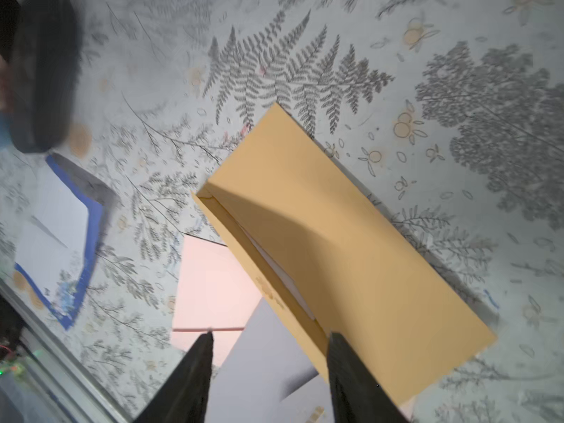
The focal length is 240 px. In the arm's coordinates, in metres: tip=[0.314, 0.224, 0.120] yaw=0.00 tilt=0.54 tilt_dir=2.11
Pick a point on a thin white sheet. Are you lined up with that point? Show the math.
Thin white sheet: pixel (286, 282)
Going straight down, the gripper lands at: (307, 279)
Gap right in the picture: about -0.017 m
Gap up in the picture: about -0.003 m
Picture right, in the arm's axes = (cos(yaw), sin(yaw)) = (cos(0.00), sin(0.00)) = (1.000, 0.000)
Picture up, in the arm's axes = (-sin(yaw), cos(yaw)) = (0.000, 1.000)
Move = gap right * picture right + gap up * picture up = -0.017 * (1.000, 0.000) + (-0.003) * (0.000, 1.000) = (-0.017, -0.003) m
New position = tip + move = (0.314, 0.224) + (-0.017, -0.003) = (0.297, 0.221) m
Length of the move = sqrt((-0.017)^2 + (-0.003)^2) = 0.017 m
Lined up (within 0.02 m)? 0.017 < 0.02, so yes
